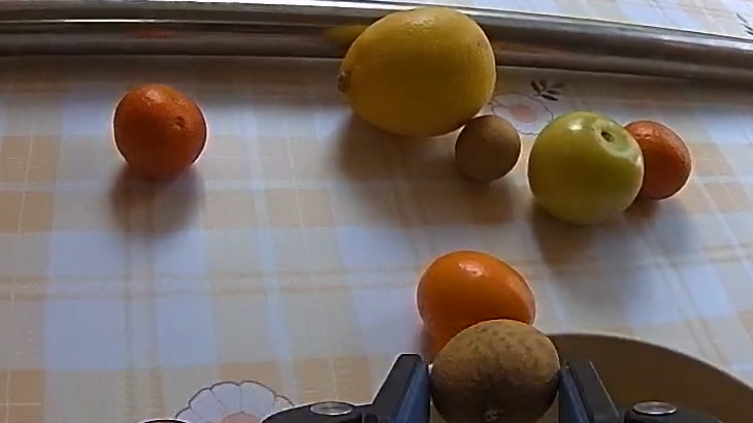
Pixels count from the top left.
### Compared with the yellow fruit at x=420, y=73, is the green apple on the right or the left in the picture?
Right.

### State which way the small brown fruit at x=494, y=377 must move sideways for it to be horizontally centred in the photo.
Left.

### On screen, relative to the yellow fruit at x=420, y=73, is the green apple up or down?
Down.

